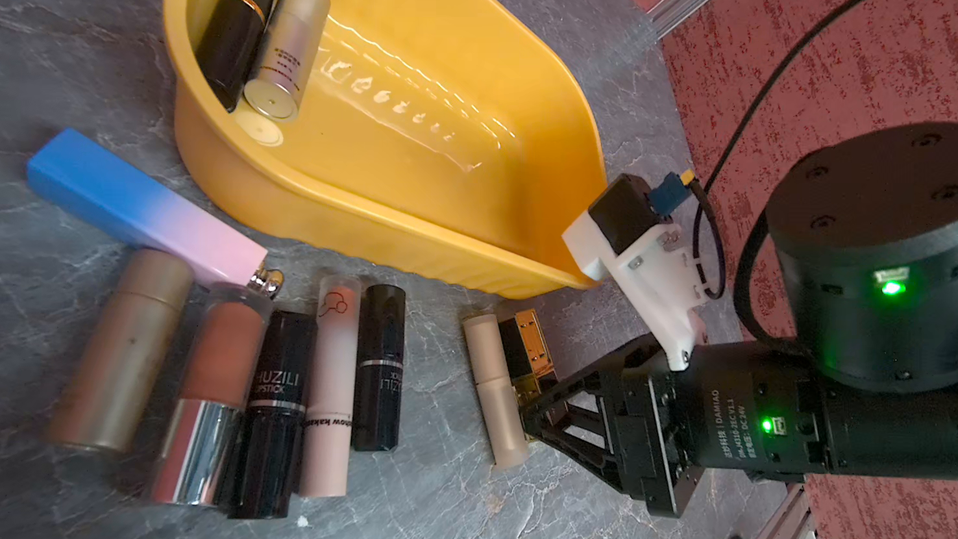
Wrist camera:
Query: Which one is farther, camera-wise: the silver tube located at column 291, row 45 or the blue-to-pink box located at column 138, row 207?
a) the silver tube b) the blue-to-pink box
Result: a
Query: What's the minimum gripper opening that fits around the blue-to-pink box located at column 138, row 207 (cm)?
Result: 2.4 centimetres.
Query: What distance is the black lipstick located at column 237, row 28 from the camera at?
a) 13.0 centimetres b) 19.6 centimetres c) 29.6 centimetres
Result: b
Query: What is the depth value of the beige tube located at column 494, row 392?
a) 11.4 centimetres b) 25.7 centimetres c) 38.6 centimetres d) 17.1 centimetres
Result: b
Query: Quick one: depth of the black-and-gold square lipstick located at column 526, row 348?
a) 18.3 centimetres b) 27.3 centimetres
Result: b
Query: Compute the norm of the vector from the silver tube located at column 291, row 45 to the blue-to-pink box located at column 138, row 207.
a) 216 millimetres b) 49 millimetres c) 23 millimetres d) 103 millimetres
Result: d
